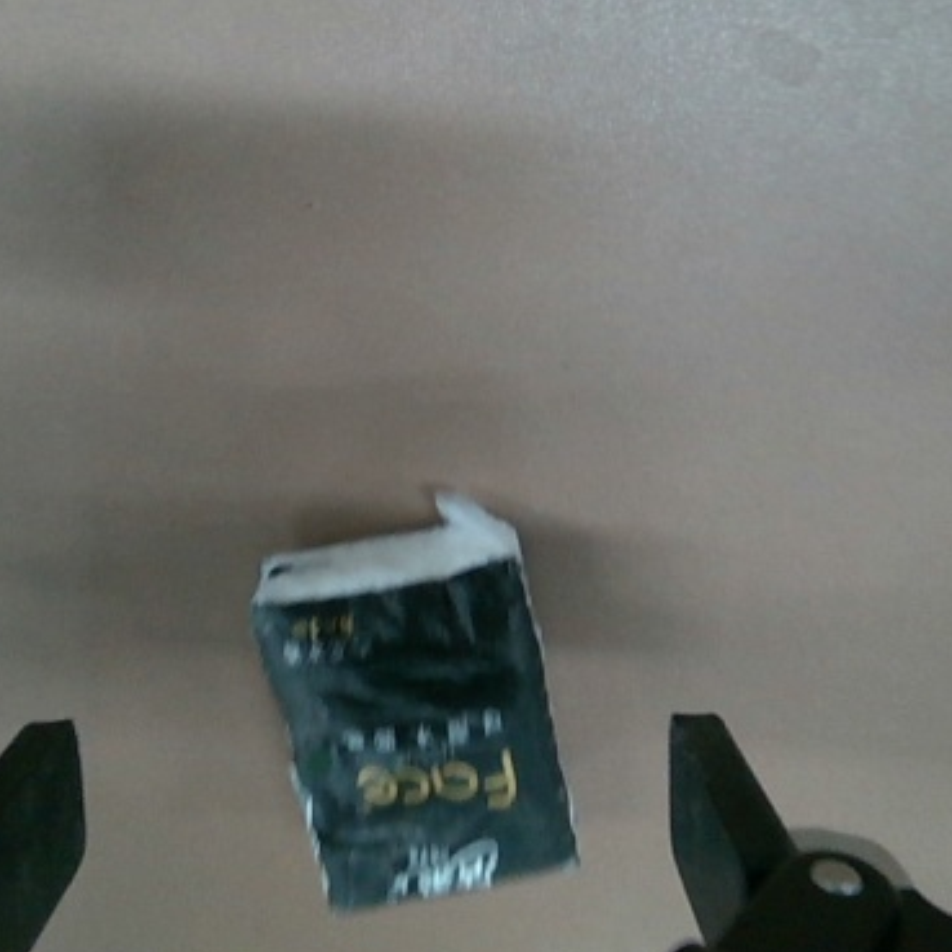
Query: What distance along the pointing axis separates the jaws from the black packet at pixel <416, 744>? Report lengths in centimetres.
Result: The along-axis distance from the fingertips to the black packet at pixel <416, 744> works out to 2.2 cm.
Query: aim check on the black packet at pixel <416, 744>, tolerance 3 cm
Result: Yes.
